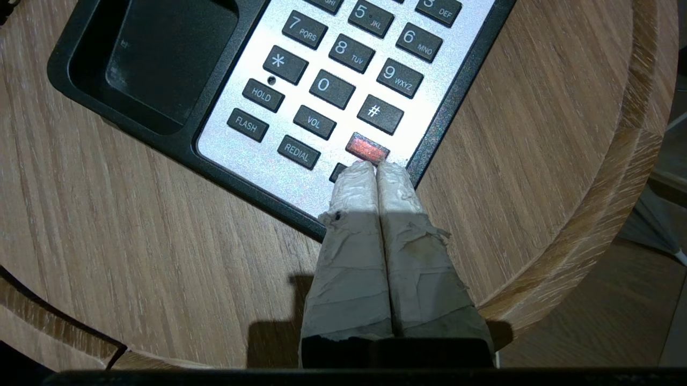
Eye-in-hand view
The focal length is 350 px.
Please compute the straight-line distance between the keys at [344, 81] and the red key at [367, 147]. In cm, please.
roughly 2.6 cm

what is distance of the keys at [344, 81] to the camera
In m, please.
roughly 0.127 m

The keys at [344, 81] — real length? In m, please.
roughly 0.015 m

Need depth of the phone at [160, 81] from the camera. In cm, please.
roughly 14.0 cm

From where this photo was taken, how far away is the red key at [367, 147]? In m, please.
roughly 0.127 m

